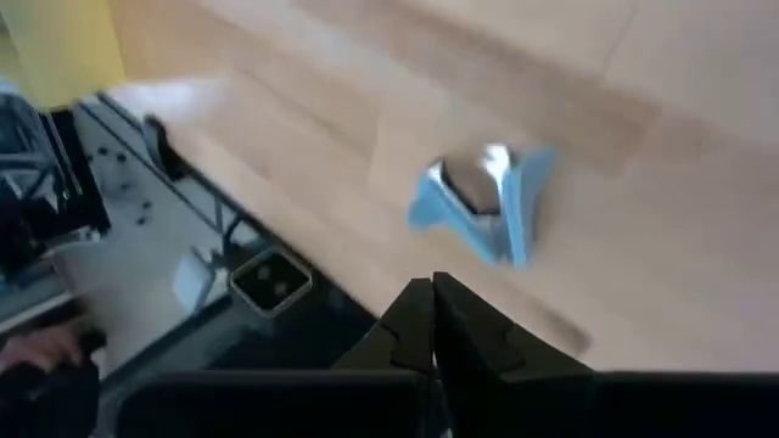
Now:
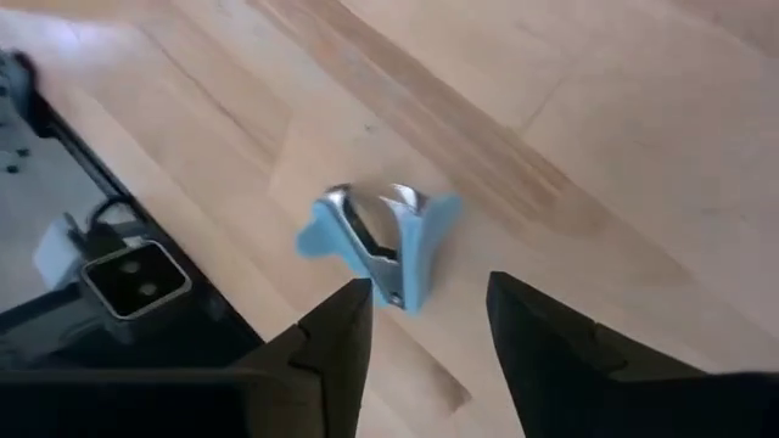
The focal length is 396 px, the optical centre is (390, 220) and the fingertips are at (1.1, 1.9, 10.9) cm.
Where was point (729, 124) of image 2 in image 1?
out of view
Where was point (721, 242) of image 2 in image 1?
out of view
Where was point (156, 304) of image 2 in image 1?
[290, 300]
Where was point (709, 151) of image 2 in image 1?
out of view
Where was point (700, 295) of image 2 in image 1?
out of view
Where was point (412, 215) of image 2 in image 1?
[509, 172]
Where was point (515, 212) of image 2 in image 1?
[607, 151]
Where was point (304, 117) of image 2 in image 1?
[392, 110]
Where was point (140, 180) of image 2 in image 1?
[256, 199]
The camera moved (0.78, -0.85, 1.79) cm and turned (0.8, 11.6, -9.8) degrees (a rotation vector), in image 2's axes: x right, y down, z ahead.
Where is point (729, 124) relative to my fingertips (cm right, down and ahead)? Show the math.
In image 1: out of view, so can't triangulate
Depth ≈ 9.2 cm
Right of the camera ≈ 8.0 cm
Down from the camera ≈ -2.2 cm
Offset = (right, down, depth) - fingertips = (8.0, -2.2, 9.2) - (1.1, 1.9, 10.9) = (6.9, -4.1, -1.7) cm
If I closed now, would that point be between the fingertips? no
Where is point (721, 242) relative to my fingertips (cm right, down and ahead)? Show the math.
In image 1: out of view, so can't triangulate
Depth ≈ 10.0 cm
Right of the camera ≈ 8.5 cm
Down from the camera ≈ 0.6 cm
Offset = (right, down, depth) - fingertips = (8.5, 0.6, 10.0) - (1.1, 1.9, 10.9) = (7.4, -1.3, -0.9) cm
If I closed now, would that point be between the fingertips? no
